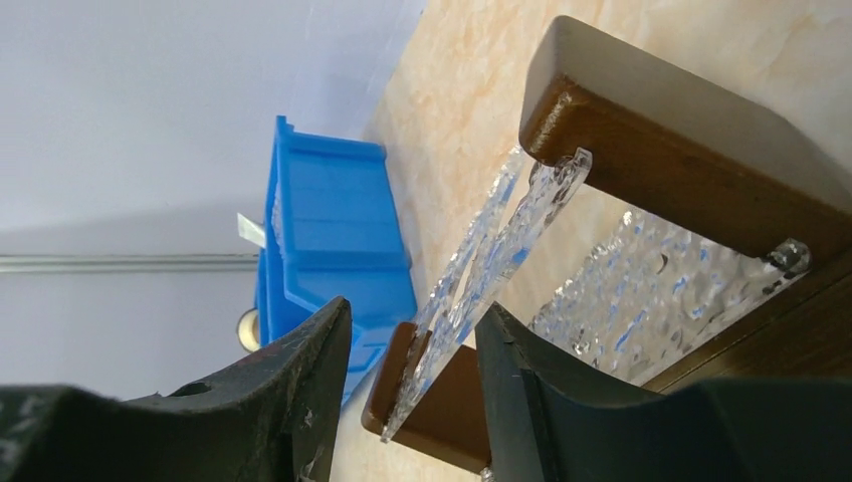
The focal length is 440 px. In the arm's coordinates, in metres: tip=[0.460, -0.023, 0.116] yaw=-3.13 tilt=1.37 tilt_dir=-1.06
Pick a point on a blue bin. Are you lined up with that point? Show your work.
Blue bin: pixel (333, 255)
Going straight down, the gripper lands at: (607, 306)
Offset right in the picture ≈ -0.230 m
Offset up in the picture ≈ 0.047 m
Picture right, in the arm's axes = (cos(yaw), sin(yaw)) = (cos(-3.13), sin(-3.13)) = (-1.000, -0.012)
Picture up, in the arm's axes = (-sin(yaw), cos(yaw)) = (0.012, -1.000)
Move = offset right × picture right + offset up × picture up = -0.230 × (-1.000, -0.012) + 0.047 × (0.012, -1.000) = (0.231, -0.044) m
Target = tip + move = (0.460, -0.023) + (0.231, -0.044) = (0.691, -0.067) m
Distance to move = √(0.231² + (-0.044)²) = 0.235 m
Lined up (within 0.02 m)? 0.235 ≥ 0.02, so no
